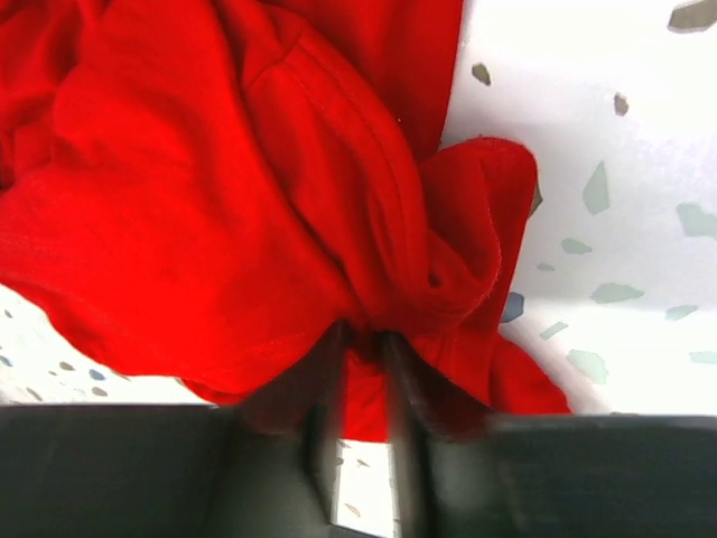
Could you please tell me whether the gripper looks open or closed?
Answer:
Nearly closed
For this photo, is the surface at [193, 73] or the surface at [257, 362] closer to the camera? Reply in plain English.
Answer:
The surface at [193, 73] and the surface at [257, 362] differ in depth, and the closer of them is the surface at [193, 73].
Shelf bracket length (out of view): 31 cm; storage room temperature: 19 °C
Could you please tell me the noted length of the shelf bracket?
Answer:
31 cm
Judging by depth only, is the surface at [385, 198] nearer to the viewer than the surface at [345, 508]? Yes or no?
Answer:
yes
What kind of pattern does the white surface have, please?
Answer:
Speckled, terrazzo-like chips
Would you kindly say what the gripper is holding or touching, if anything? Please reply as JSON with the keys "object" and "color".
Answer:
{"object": "fabric", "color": "red"}
